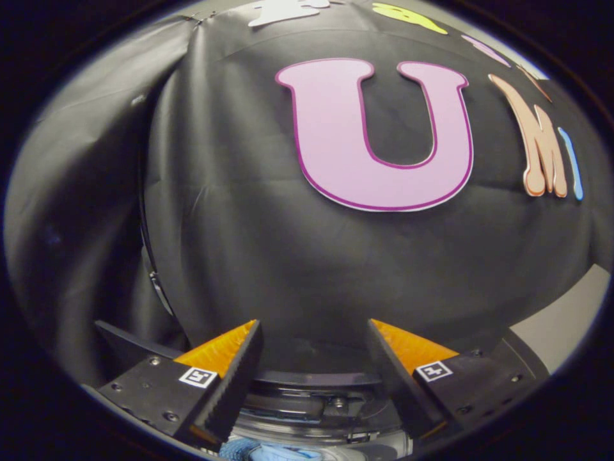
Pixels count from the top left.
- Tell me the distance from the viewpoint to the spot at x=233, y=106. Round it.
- 26 centimeters
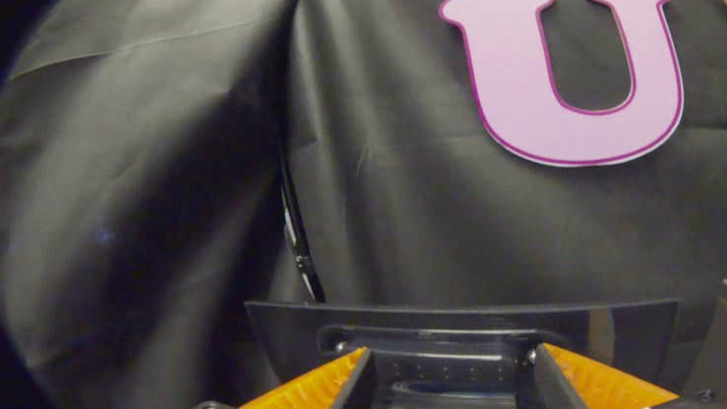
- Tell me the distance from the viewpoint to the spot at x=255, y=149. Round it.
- 42 centimeters
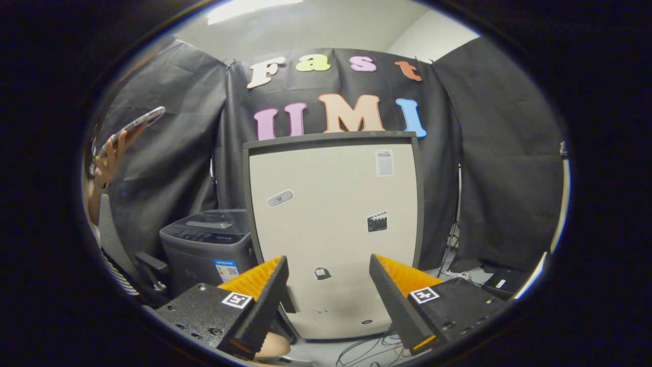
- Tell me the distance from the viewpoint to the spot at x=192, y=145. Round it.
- 59 centimeters
